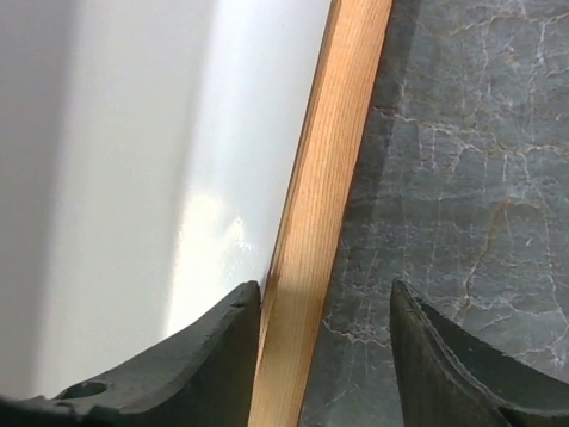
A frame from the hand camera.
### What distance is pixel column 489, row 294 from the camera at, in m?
0.153 m.

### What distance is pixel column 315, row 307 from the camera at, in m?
0.153 m.

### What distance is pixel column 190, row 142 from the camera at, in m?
0.168 m.

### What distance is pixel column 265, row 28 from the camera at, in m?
0.165 m.

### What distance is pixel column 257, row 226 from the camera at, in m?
0.164 m.

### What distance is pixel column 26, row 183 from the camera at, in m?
0.178 m.

